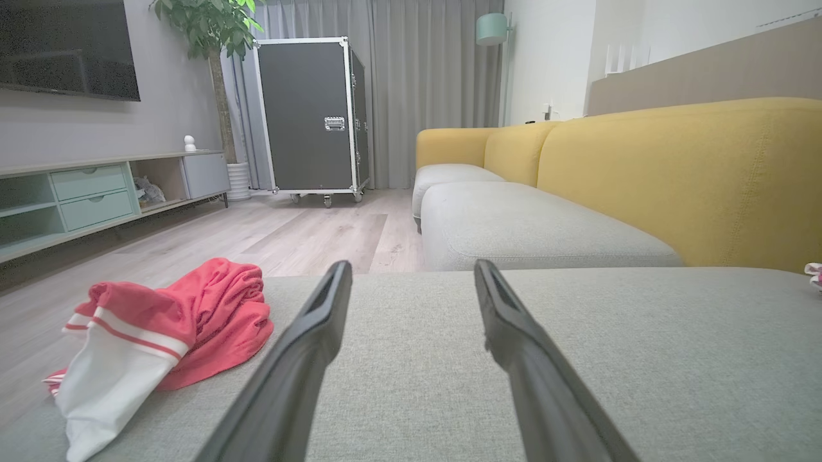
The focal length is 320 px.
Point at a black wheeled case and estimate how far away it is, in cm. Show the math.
Pixel: (311, 116)
Opposite edges: (308, 38), (315, 194)
Size in pixels = sqrt((315 - 308)**2 + (194 - 38)**2) = 156 px
Actual size ~ 118.1 cm
Depth = focal length * actual size / size in pixels = 320 * 118.1 / 156 = 242.3 cm
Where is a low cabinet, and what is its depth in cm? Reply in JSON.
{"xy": [89, 192], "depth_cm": 155.2}
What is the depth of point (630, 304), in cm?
38.3
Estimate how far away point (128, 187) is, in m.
1.766
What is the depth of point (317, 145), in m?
2.559
